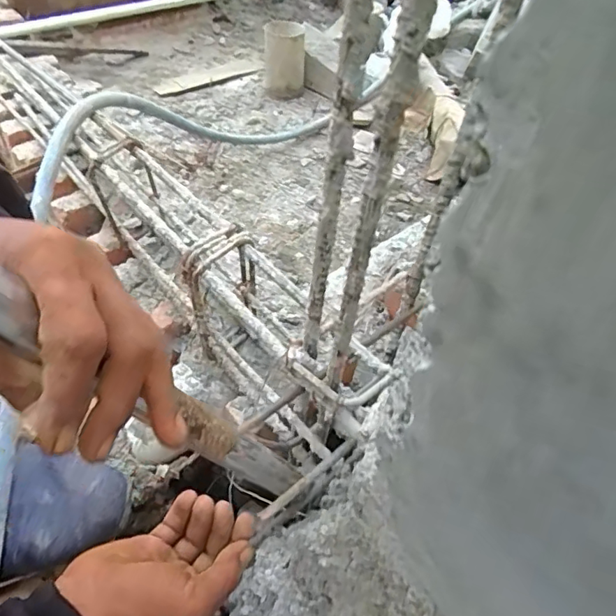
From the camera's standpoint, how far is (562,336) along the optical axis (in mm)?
130

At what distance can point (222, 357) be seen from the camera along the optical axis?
21.04 inches

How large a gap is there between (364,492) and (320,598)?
0.105 m

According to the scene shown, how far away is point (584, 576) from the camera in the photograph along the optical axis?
0.534ft

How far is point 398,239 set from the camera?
74.1 cm

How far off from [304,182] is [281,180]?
0.045 m

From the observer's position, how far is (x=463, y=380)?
169 millimetres

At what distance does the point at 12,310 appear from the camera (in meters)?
0.200

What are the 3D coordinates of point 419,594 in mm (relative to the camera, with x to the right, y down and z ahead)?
(58, 149, 267)

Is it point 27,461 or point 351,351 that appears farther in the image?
point 27,461

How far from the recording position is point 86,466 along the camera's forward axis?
0.447 metres

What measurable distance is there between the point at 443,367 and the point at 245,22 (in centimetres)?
157.0

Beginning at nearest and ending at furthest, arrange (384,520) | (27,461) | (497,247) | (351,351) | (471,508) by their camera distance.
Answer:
(497,247), (471,508), (384,520), (351,351), (27,461)

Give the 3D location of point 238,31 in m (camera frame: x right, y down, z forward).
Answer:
(-0.197, -0.785, 1.461)

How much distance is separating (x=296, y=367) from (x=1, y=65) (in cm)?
98.7

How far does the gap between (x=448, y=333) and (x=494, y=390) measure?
22mm

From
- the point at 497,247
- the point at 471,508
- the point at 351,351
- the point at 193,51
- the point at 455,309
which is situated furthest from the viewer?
the point at 193,51

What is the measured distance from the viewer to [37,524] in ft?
1.414

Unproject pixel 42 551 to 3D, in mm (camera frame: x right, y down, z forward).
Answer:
(-215, 198, 419)

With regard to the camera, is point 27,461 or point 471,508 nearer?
point 471,508

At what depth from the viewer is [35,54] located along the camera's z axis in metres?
1.038

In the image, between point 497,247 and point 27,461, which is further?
point 27,461

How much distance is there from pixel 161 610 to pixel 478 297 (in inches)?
11.40
